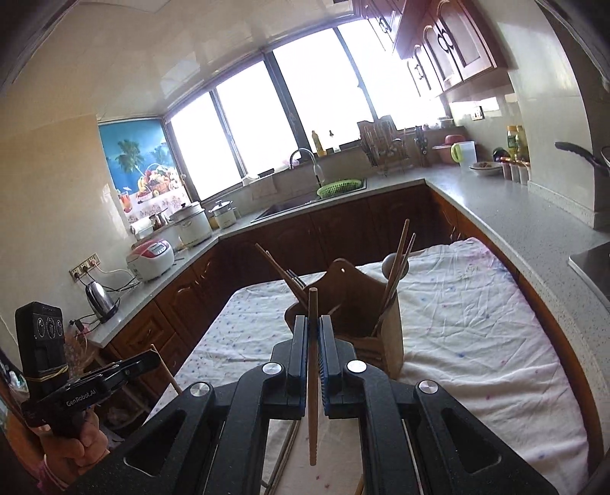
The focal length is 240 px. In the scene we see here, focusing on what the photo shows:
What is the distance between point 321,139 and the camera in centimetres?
196.5

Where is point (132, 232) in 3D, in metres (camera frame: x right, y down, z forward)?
(-1.312, -0.214, 1.367)

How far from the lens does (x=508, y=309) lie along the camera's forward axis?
0.917 feet

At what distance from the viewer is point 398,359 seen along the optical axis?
280mm

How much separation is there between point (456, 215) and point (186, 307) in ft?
4.515

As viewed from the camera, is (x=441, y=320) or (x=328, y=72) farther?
(x=328, y=72)

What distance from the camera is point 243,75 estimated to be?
178.0cm

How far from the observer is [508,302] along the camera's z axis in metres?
0.291

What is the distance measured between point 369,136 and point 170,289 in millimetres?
1722

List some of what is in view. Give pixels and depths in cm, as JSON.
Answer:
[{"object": "grey kitchen counter", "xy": [495, 198], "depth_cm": 57.4}]

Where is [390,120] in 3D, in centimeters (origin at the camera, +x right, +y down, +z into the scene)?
(64.6, -112.7, 155.2)

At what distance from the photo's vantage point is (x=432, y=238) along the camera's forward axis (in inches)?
52.99

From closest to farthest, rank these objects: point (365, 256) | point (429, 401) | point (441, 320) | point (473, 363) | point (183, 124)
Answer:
point (429, 401)
point (473, 363)
point (441, 320)
point (365, 256)
point (183, 124)

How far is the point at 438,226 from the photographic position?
1.147 meters

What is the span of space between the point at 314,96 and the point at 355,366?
2362 mm

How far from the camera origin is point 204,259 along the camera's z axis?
4.511 feet

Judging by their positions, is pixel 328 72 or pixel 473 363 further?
pixel 328 72

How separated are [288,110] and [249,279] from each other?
1.623 meters
